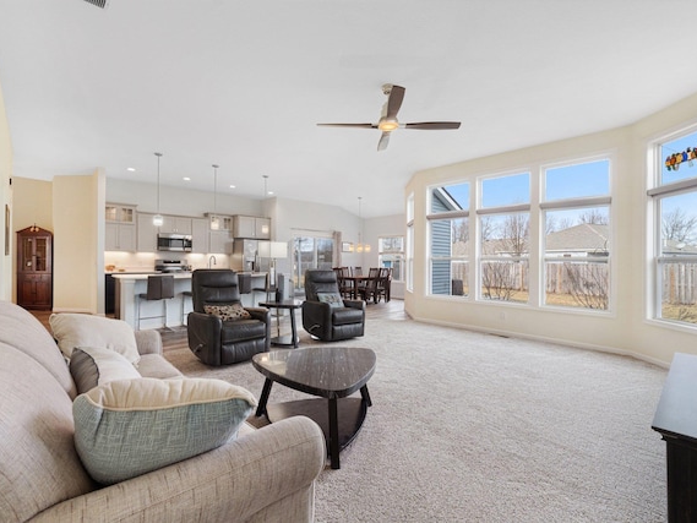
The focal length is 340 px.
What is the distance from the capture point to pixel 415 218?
6643 mm

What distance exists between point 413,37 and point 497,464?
3.00 m

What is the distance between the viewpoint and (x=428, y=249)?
6468 millimetres

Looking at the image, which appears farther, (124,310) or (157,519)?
(124,310)

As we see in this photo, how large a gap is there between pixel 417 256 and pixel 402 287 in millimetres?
4078

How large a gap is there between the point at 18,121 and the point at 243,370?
4206 mm

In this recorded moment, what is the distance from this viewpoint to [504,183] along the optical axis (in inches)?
217

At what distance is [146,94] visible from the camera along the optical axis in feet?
11.7

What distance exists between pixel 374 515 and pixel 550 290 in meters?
4.51

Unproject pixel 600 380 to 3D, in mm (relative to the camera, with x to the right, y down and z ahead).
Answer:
(2495, 1174, 3396)

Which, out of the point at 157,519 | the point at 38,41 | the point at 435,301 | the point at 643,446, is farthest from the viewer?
the point at 435,301

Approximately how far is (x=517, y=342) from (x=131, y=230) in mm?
7759

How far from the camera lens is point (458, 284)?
239 inches

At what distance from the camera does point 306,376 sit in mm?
2160

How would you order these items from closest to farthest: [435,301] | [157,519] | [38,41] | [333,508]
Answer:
[157,519] → [333,508] → [38,41] → [435,301]

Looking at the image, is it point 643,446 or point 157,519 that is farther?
point 643,446

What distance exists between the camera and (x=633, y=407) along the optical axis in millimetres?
2775

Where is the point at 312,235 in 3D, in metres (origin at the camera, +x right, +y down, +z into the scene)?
(-1.04, -0.75, 9.97)

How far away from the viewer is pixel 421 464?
1.99 m

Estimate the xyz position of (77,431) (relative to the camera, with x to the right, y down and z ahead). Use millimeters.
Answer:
(-674, 424, 852)

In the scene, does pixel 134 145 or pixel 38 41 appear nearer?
pixel 38 41

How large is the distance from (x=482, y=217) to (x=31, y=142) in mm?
6982

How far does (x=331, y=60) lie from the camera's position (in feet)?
9.67
